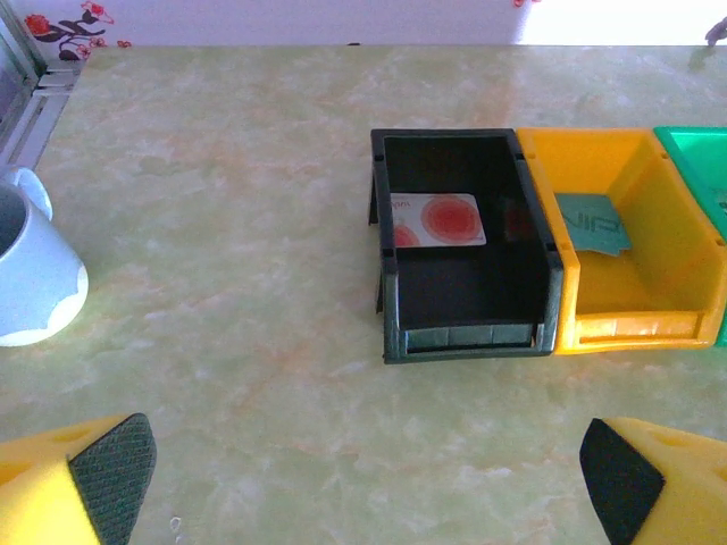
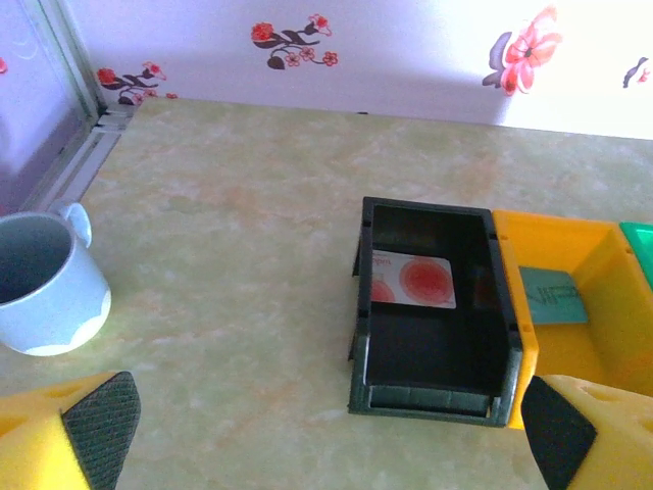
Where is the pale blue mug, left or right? Left
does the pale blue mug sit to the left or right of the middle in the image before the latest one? Left
